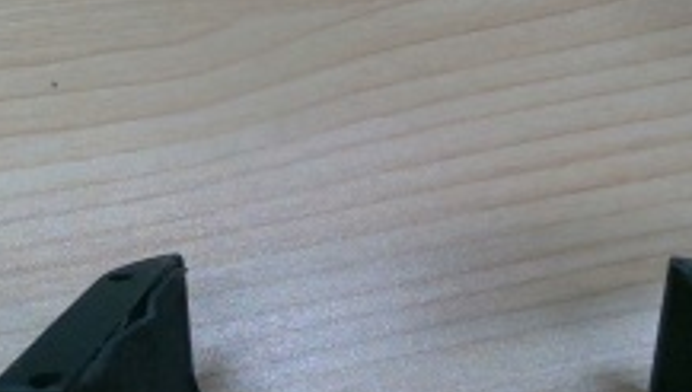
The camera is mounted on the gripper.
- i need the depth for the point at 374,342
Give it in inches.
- 4.2 in
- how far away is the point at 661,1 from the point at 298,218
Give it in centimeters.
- 9.4 cm
